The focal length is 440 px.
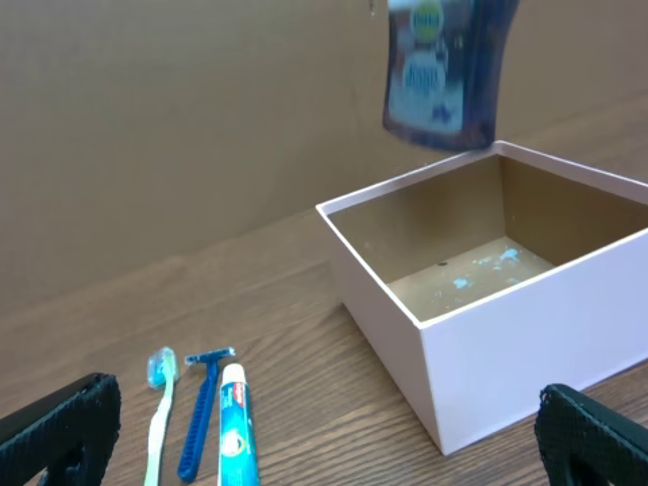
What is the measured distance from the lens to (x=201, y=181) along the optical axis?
1.908 feet

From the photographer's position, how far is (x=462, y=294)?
38.1 cm

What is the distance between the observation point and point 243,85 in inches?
21.45

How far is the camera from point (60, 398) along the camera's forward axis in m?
0.08

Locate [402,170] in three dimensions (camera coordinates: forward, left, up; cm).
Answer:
(65.1, -11.7, 10.7)

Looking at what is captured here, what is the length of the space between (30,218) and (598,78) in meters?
0.84

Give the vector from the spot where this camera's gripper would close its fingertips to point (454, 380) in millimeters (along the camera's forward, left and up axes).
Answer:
(137, -70, -39)

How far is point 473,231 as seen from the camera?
425 millimetres

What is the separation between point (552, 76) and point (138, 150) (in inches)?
23.63

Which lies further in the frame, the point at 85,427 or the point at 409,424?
the point at 409,424

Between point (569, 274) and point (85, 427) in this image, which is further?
point (569, 274)

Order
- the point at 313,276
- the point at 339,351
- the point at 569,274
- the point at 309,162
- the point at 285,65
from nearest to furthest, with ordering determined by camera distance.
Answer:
1. the point at 569,274
2. the point at 339,351
3. the point at 313,276
4. the point at 285,65
5. the point at 309,162

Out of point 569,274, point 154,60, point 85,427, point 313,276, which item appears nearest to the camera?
point 85,427

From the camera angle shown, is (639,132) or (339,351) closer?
(339,351)

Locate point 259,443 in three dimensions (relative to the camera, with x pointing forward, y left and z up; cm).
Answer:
(30.3, 4.4, -13.9)

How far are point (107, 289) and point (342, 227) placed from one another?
367 millimetres

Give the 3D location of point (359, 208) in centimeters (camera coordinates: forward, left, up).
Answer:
(37.8, -3.1, 3.0)

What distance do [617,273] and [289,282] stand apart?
0.31 meters

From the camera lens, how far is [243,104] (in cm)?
55.4

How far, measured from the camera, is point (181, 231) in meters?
0.60

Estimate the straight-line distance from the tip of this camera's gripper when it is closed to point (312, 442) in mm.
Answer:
222

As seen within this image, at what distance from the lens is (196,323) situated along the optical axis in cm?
45.3

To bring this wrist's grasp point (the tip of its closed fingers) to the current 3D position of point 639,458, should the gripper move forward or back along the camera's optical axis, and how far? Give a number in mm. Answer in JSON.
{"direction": "back", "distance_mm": 31}

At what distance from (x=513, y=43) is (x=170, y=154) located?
0.50m

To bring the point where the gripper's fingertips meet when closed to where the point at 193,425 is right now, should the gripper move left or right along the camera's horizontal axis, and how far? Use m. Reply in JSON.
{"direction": "left", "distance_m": 0.096}

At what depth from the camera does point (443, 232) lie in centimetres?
41.5
